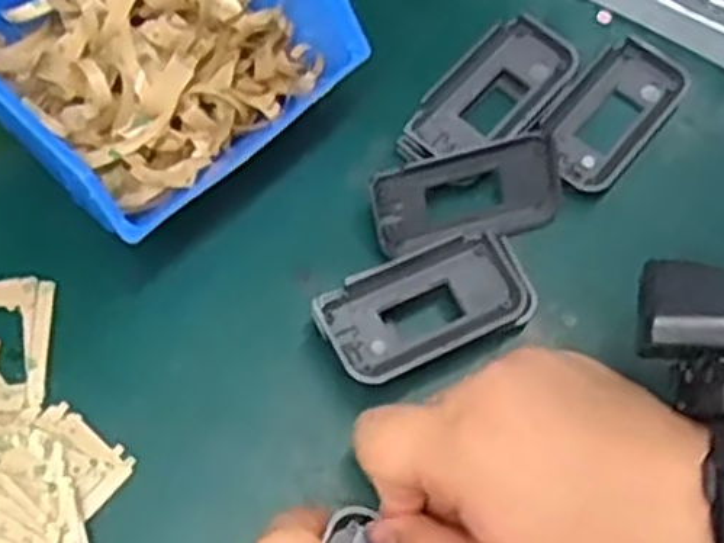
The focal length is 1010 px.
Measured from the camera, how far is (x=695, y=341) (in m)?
0.31

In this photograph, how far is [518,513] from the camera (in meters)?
0.30

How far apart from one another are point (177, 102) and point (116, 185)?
0.04 metres

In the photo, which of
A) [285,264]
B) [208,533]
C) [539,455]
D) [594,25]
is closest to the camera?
[539,455]

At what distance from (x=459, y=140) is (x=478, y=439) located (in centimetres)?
15.6

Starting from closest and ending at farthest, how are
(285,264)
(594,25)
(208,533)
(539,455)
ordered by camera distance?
(539,455) < (208,533) < (285,264) < (594,25)

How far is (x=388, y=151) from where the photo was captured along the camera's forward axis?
16.50 inches

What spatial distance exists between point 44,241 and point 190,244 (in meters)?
0.06

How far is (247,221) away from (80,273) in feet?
0.23

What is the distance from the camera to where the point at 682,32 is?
46.0 cm

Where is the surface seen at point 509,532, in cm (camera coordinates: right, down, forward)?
(4.3, 7.6, 29.7)

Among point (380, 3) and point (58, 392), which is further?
point (380, 3)

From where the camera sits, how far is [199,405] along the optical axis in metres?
0.37

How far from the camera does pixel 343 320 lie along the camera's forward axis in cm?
36.4

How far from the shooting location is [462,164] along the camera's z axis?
393 mm

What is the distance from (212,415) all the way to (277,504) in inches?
1.59

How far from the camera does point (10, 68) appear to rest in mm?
396

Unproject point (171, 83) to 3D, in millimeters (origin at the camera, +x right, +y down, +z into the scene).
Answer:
(-74, -73, 391)

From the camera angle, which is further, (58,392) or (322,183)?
(322,183)

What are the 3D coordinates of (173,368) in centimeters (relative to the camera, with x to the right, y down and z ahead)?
(-7.0, 3.6, 37.5)

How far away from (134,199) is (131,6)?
79 mm

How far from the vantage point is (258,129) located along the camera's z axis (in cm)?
39.6

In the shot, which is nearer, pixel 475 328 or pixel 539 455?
pixel 539 455
